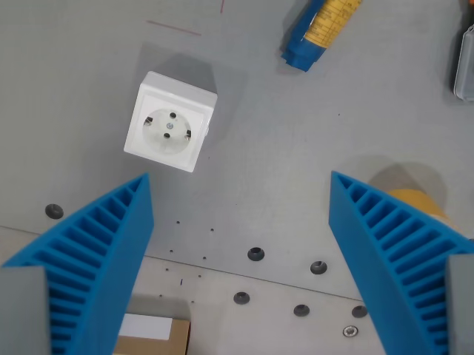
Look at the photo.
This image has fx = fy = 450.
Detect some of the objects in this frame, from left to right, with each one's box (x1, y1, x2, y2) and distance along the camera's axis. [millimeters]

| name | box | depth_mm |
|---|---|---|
| cardboard box | [113, 314, 190, 355] | 491 |
| white power socket | [124, 72, 217, 172] | 382 |
| blue and yellow bottle | [282, 0, 362, 71] | 343 |
| orange cylindrical object | [389, 189, 457, 229] | 424 |

